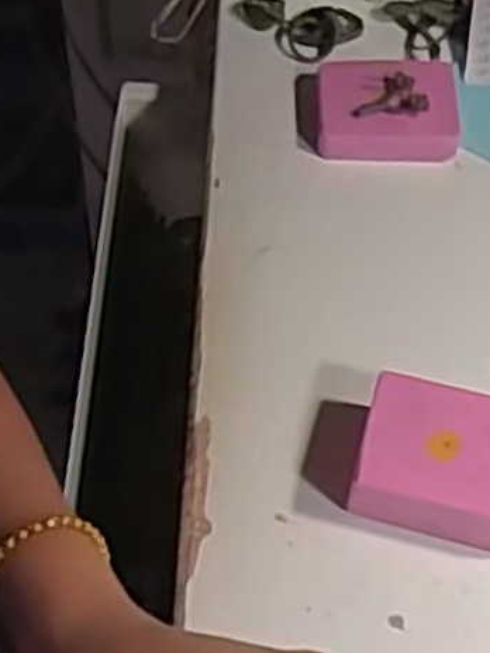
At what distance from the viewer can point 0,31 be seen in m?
1.476

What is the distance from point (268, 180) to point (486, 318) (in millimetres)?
129

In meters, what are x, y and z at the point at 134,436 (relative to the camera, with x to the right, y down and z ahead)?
(-0.058, 0.059, 0.545)

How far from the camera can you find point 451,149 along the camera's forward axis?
0.516m

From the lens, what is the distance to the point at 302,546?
16.13 inches

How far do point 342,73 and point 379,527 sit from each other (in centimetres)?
24.1

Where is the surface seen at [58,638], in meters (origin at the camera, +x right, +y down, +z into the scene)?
(-0.053, 0.088, 0.290)

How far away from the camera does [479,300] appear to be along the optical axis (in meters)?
0.473

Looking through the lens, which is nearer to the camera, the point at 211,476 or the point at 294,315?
the point at 211,476

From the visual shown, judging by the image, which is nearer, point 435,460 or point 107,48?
point 435,460

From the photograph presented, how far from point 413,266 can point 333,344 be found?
5.8 cm

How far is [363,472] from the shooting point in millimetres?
392

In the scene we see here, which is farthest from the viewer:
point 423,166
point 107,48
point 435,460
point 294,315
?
point 107,48

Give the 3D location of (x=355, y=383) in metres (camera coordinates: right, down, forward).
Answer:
(0.049, 0.025, 0.450)

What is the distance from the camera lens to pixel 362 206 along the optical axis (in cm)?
50.9

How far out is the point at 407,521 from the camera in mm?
414

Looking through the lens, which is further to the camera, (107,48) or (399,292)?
(107,48)

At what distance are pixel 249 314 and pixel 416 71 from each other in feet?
0.540

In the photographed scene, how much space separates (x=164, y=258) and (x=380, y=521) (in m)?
0.250

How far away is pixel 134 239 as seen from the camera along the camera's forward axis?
0.613 metres

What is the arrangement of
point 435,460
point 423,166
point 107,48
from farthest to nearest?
1. point 107,48
2. point 423,166
3. point 435,460

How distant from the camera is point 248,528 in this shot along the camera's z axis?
0.413 m

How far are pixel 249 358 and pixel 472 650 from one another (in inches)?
6.10
